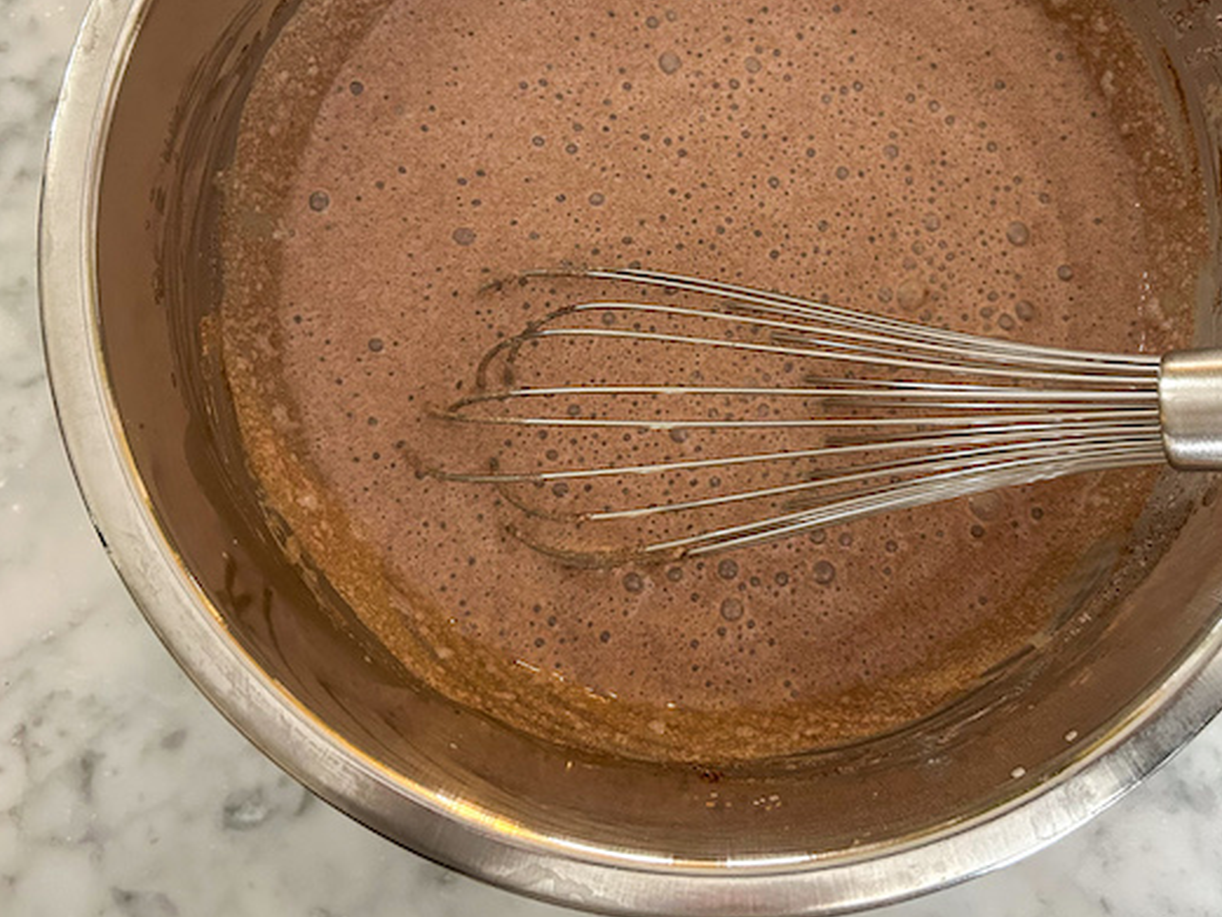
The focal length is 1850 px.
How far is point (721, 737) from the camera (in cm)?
35.5
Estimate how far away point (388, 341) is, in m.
0.369
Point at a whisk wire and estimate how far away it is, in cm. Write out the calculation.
Pixel: (852, 404)
Endpoints: (444, 418), (1155, 411)
Size in pixels = sqrt((1155 - 444)^2 + (418 - 411)^2) = 711 px
Real size: about 13.5 cm
Distance from the camera = focal length * real size / size in pixels = 1850 * 13.5 / 711 = 35.1 cm
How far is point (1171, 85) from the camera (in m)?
0.370
